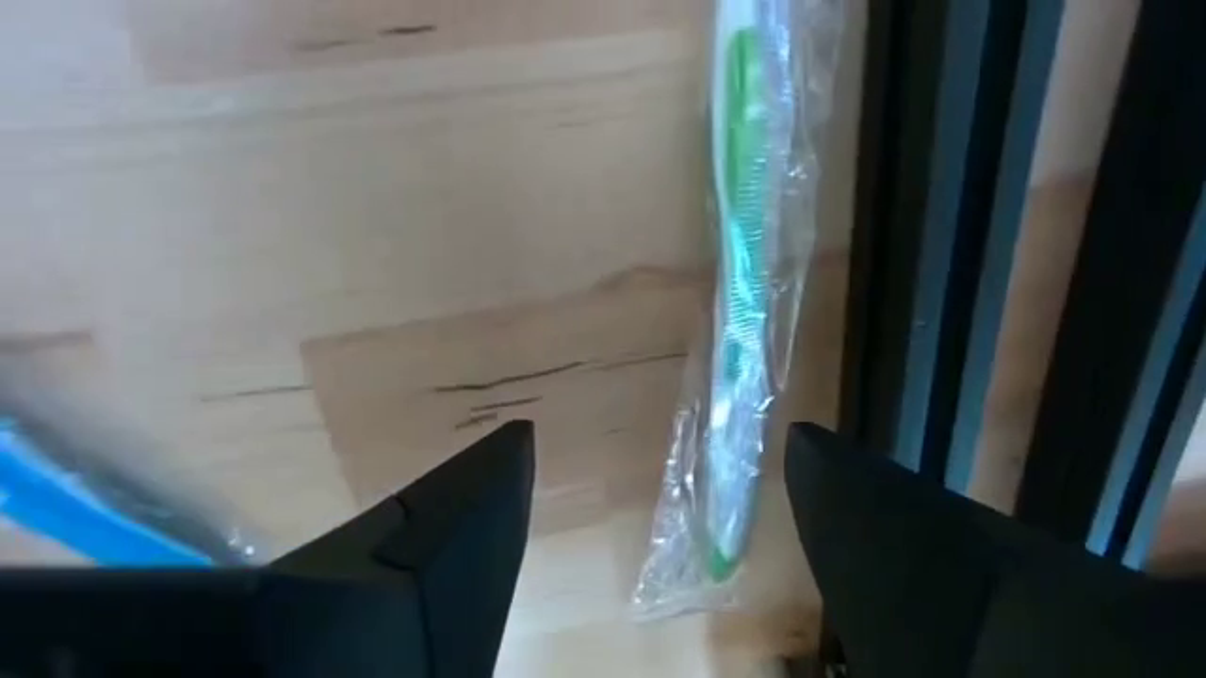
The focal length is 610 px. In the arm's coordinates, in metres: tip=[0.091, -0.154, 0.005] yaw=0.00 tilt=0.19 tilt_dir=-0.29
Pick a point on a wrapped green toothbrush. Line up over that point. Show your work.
Wrapped green toothbrush: pixel (741, 283)
Spot straight below the gripper: (637, 393)
Gap right in the picture ≈ 0.019 m
Gap up in the picture ≈ 0.024 m
Picture right, in the arm's axes = (cos(yaw), sin(yaw)) = (cos(0.00), sin(0.00)) = (1.000, 0.000)
Picture up, in the arm's axes = (-sin(yaw), cos(yaw)) = (0.000, 1.000)
Move = gap right × picture right + gap up × picture up = 0.019 × (1.000, 0.000) + 0.024 × (0.000, 1.000) = (0.019, 0.024) m
Target = tip + move = (0.091, -0.154) + (0.019, 0.024) = (0.110, -0.130) m
Length of the move = √(0.019² + 0.024²) = 0.031 m
Lined up before moving (within 0.02 m)? 0.031 ≥ 0.02, so no
